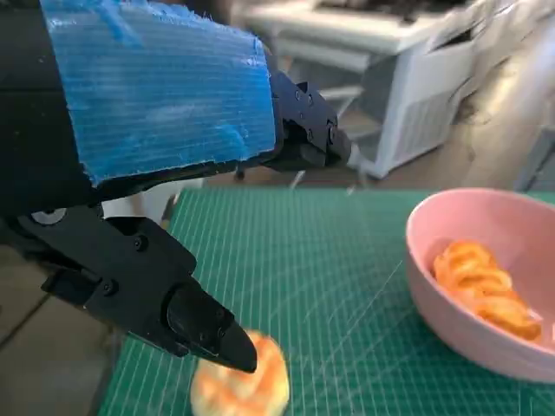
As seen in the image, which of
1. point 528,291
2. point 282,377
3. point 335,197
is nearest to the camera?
point 282,377

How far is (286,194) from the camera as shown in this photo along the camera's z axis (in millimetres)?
497

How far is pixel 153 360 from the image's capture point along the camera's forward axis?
298 millimetres

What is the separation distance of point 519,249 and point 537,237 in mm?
20

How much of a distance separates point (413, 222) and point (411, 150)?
1432 mm

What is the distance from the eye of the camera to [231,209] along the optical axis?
1.529ft

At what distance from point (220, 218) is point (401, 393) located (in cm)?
28.4

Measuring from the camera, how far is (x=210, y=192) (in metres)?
0.496

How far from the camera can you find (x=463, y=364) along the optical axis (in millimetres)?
306

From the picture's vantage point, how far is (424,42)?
126.0cm

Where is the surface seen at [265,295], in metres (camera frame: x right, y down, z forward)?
(-0.011, 0.090, 0.359)

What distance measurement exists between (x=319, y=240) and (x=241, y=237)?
0.097 m

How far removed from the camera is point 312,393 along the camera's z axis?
282 millimetres

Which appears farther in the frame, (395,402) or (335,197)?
(335,197)

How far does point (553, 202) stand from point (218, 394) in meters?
0.545

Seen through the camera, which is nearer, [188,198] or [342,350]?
[342,350]

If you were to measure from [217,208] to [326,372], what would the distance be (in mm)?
256

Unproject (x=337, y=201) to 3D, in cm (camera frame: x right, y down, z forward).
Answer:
(8.8, -1.2, 48.8)

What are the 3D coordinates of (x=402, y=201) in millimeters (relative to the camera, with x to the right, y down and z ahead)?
(183, -13, 492)

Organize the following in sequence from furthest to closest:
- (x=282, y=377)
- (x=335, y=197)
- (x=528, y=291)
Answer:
(x=335, y=197), (x=528, y=291), (x=282, y=377)

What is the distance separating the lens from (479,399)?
0.929 feet

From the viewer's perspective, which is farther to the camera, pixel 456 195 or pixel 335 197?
pixel 335 197

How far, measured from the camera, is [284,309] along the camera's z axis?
34.6cm
